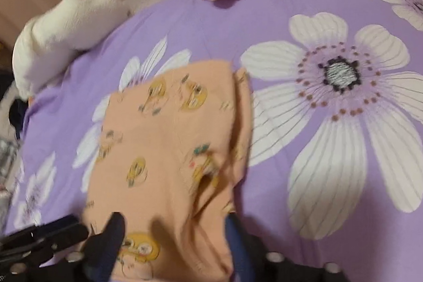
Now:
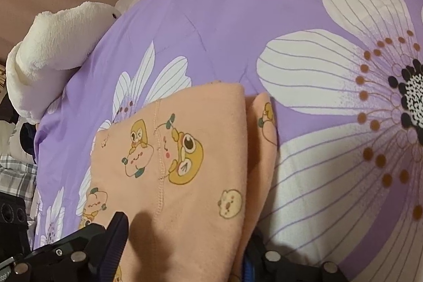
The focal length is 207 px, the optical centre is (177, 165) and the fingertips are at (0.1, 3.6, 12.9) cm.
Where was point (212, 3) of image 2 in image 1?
[215, 17]
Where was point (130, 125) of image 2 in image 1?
[148, 85]
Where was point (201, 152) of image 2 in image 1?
[206, 93]
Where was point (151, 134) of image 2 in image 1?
[169, 87]
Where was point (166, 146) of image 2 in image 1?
[181, 93]
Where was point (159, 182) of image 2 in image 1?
[172, 114]
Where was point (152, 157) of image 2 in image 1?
[168, 101]
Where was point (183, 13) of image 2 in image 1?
[193, 20]
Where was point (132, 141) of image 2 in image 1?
[150, 94]
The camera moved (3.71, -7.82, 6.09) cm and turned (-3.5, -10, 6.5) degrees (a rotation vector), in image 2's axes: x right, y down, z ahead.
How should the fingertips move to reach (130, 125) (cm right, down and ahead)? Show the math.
Same point in image 1: (148, 85)
Lens distortion: too large to triangulate
Depth ~ 17.8 cm
Right of the camera = (x - centre x) * depth / focal length = (130 - 177) * 17.8 / 207 = -4.0 cm
Down from the camera = (y - centre y) * depth / focal length = (125 - 165) * 17.8 / 207 = -3.4 cm
Offset = (right, down, depth) - fingertips = (-4.0, -3.4, 17.8) - (0.1, 3.6, 12.9) = (-4.1, -7.0, 4.9) cm
Between the fingers? no
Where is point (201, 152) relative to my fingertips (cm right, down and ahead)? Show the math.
Same point in image 1: (206, 93)
Lens distortion: too large to triangulate
Depth ~ 11.2 cm
Right of the camera = (x - centre x) * depth / focal length = (201 - 177) * 11.2 / 207 = 1.3 cm
Down from the camera = (y - centre y) * depth / focal length = (152 - 165) * 11.2 / 207 = -0.7 cm
Offset = (right, down, depth) - fingertips = (1.3, -0.7, 11.2) - (0.1, 3.6, 12.9) = (1.2, -4.3, -1.7) cm
Between the fingers? no
